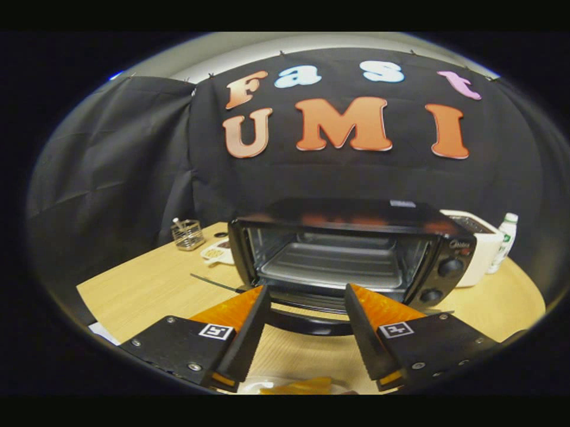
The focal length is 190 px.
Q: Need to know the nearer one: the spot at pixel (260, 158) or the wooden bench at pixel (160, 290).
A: wooden bench at pixel (160, 290)
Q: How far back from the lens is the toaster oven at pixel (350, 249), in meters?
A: 0.439
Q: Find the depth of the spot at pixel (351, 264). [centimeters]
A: 37.1
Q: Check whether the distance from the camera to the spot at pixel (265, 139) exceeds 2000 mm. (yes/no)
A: No
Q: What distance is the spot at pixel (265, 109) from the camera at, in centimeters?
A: 79.0
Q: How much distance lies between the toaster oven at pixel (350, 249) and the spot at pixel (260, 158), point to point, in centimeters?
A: 65.0
